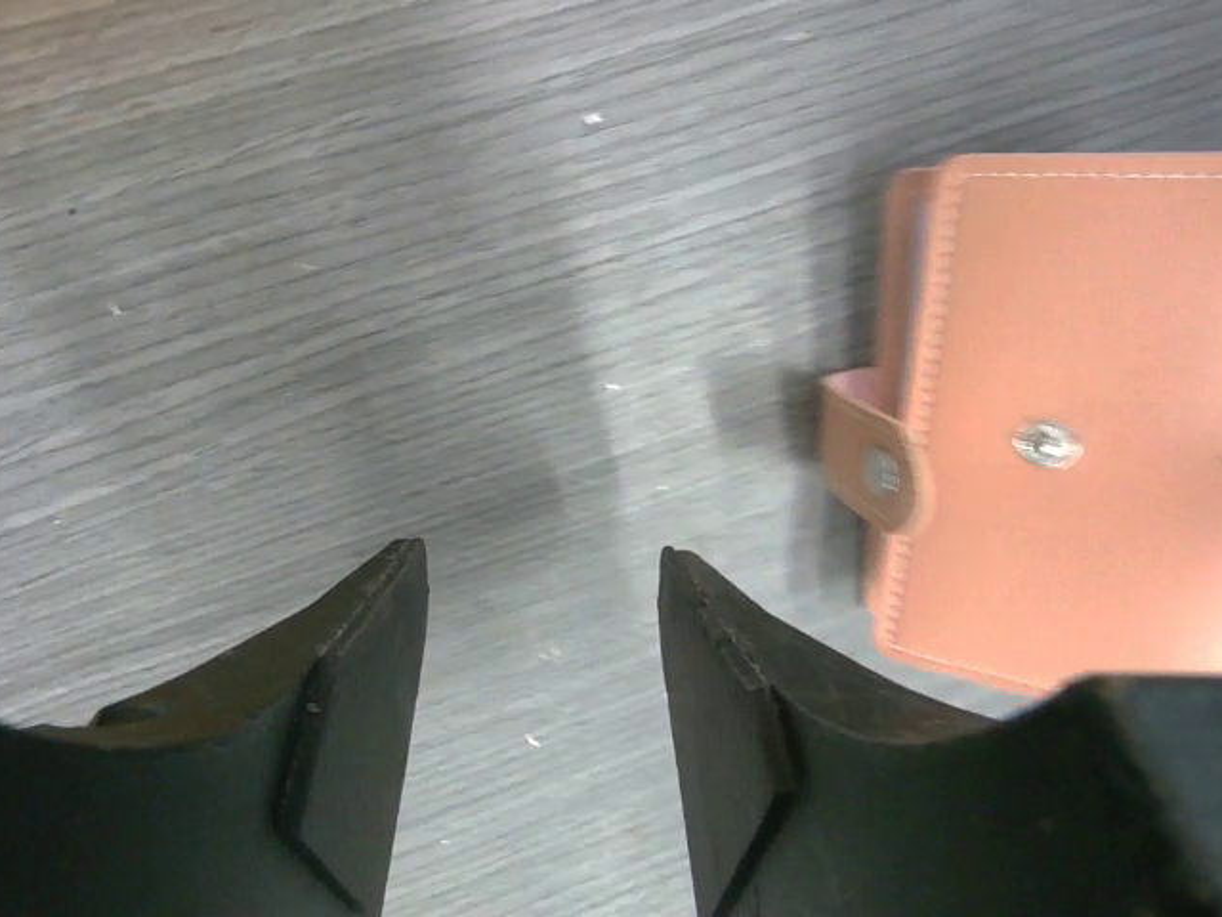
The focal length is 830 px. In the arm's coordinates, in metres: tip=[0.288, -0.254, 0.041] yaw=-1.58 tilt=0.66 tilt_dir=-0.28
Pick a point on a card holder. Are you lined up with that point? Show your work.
Card holder: at (1102, 495)
Spot straight below the gripper: (510, 513)
Gap right in the image ~ 0.103 m
Gap up in the image ~ 0.012 m
Image right, in the arm's axes = (cos(yaw), sin(yaw)) = (cos(-1.58), sin(-1.58)) = (-0.009, -1.000)
Image up, in the arm's axes = (-sin(yaw), cos(yaw)) = (1.000, -0.009)
Move = gap right * image right + gap up * image up = 0.103 * (-0.009, -1.000) + 0.012 * (1.000, -0.009) = (0.011, -0.103) m
New position = tip + move = (0.288, -0.254) + (0.011, -0.103) = (0.299, -0.357) m
Distance to move = sqrt(0.011**2 + (-0.103)**2) = 0.104 m
Lined up (within 0.02 m)? 0.104 >= 0.02, so no
